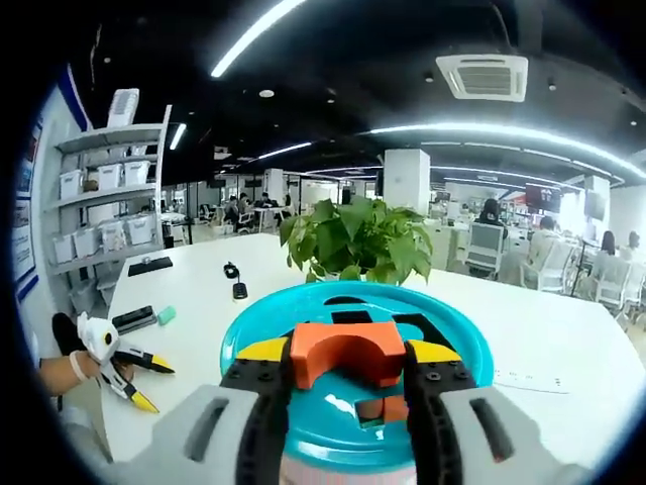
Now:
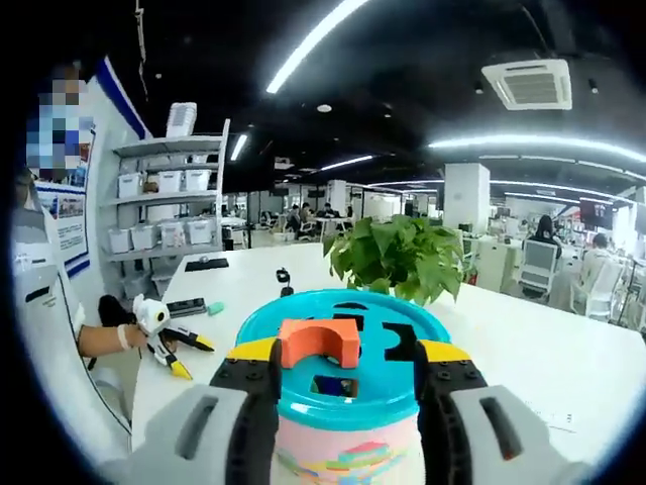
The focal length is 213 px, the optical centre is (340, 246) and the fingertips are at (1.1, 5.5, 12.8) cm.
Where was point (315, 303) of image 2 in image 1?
[307, 300]
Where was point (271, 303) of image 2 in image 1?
[256, 303]
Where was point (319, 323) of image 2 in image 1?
[347, 330]
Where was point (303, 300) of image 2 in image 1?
[293, 297]
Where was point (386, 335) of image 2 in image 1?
[407, 330]
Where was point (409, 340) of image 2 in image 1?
[432, 330]
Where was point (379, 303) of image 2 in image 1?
[378, 294]
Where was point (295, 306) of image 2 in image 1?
[287, 305]
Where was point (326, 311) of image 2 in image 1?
[322, 309]
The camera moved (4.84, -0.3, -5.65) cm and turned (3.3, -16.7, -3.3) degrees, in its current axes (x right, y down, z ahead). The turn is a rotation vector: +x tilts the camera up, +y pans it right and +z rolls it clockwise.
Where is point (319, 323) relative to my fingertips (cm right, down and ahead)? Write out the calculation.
In image 1: (347, 330)
Lens distortion: small
Without the rotation = (347, 330) rotated by (-3.3, 16.7, 3.3) degrees = (407, 352)
Disparity in x = 407 - 319 = 88 px
Pixels from centre = 407 - 340 = 67 px
Depth = (focal length * move right - pixels from centre * move ahead) / disparity = (213 * 4.84 - 67 * (-5.65)) / 88 = (1030.92 - (-378.55)) / 88 = 1409.47 / 88 = 16.0 cm
Right of the camera: about -1.6 cm
Down from the camera: about 6.1 cm
From the fingertips = (right, down, depth) - fingertips = (-1.6, 6.1, 16.0) - (1.1, 5.5, 12.8) = (-2.7, 0.6, 3.2) cm
If I closed now, would that point be between the fingertips? no
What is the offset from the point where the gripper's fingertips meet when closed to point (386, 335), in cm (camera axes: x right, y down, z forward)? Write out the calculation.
In image 1: (407, 330)
Lens distortion: small
Without the rotation = (407, 330) rotated by (-3.3, 16.7, 3.3) degrees = (481, 365)
Disparity in x = 481 - 386 = 95 px
Pixels from centre = 481 - 340 = 141 px
Depth = (focal length * move right - pixels from centre * move ahead) / disparity = (213 * 4.84 - 141 * (-5.65)) / 95 = (1030.92 - (-796.65)) / 95 = 1827.57 / 95 = 19.2 cm
Right of the camera: about 4.5 cm
Down from the camera: about 8.8 cm
From the fingertips = (right, down, depth) - fingertips = (4.5, 8.8, 19.2) - (1.1, 5.5, 12.8) = (3.4, 3.3, 6.4) cm
If I closed now, would that point be between the fingertips? no
